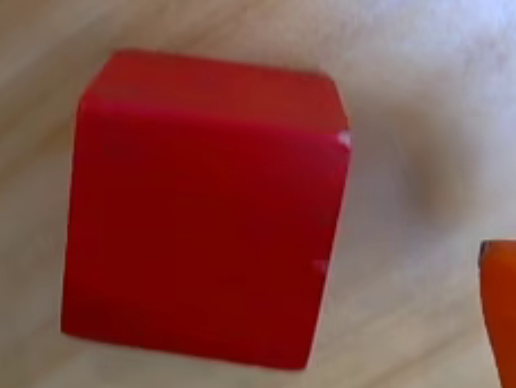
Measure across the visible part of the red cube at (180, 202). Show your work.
Actual span ≈ 4.0 cm
Edge pixels: (69, 185), (338, 228)
Span in pixels = √((338 - 69)² + (228 - 185)²) = 272 px
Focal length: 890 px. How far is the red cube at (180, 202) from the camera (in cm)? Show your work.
Depth = focal length · actual span / span in pixels = 890 · 4.0 / 272 = 13.1 cm
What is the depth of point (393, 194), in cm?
16.9
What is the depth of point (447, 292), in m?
0.177
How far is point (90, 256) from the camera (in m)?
0.136
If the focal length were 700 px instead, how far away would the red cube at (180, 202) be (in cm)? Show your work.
Depth = focal length · actual span / span in pixels = 700 · 4.0 / 272 = 10.3 cm
